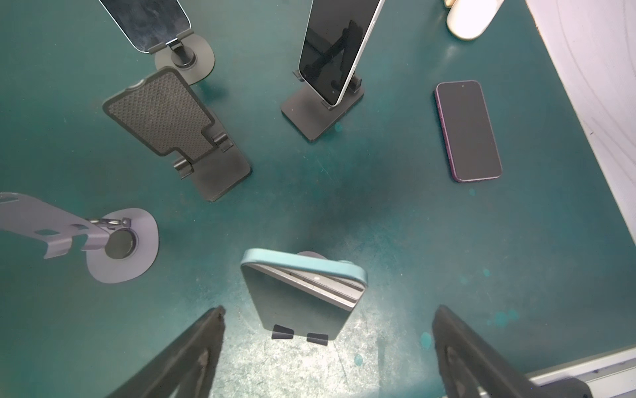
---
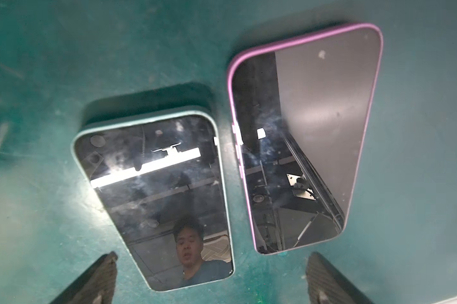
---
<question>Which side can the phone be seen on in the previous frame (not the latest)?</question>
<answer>Right</answer>
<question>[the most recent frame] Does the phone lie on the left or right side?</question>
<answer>Right</answer>
